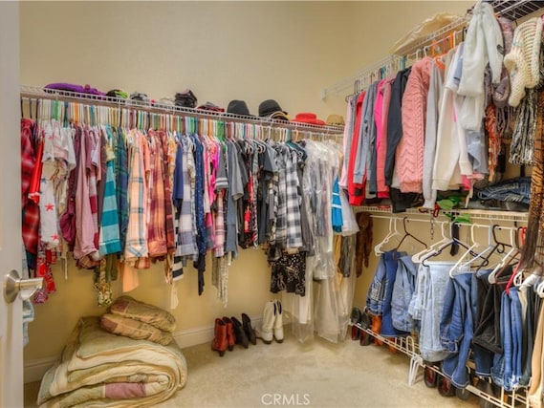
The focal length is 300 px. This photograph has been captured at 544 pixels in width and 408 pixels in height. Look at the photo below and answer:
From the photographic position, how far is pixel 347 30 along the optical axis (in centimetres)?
291

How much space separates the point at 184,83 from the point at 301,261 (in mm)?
1584

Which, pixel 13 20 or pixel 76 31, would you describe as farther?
pixel 76 31

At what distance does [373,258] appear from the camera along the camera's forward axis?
259 cm

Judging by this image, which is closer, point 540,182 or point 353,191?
point 540,182

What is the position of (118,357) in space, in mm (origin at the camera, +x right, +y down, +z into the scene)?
(-841, 841, 1673)

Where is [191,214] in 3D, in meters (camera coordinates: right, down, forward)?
(-0.45, 0.06, 1.73)

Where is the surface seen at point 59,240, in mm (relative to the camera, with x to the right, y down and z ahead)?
(-1018, 174, 1470)

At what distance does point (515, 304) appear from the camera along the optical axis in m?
1.35

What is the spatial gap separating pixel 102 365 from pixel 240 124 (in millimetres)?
1617

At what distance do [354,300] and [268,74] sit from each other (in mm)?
2145

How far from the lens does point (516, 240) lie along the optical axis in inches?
59.8

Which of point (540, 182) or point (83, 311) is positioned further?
point (83, 311)

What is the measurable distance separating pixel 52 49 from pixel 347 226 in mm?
2218

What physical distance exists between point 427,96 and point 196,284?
78.8 inches

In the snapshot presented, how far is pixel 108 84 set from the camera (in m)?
2.06

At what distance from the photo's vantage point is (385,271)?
6.55 feet

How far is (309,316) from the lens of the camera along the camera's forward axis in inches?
89.6

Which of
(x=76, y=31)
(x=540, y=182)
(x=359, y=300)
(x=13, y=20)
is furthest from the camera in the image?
(x=359, y=300)

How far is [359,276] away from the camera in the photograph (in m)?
2.69

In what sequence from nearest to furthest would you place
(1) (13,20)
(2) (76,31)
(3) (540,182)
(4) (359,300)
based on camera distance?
1. (1) (13,20)
2. (3) (540,182)
3. (2) (76,31)
4. (4) (359,300)

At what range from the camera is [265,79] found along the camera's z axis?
2606 mm

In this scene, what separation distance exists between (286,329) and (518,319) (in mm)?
1680
